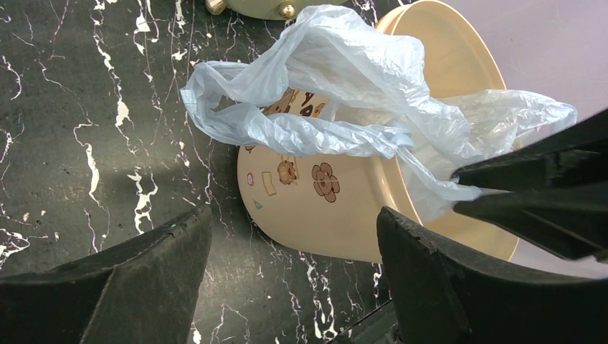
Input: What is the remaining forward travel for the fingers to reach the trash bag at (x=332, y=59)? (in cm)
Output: Roughly 5.9 cm ahead of the tips.
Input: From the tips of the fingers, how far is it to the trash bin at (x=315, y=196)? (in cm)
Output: Estimated at 10.9 cm.
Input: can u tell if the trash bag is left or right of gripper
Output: I'm going with right.
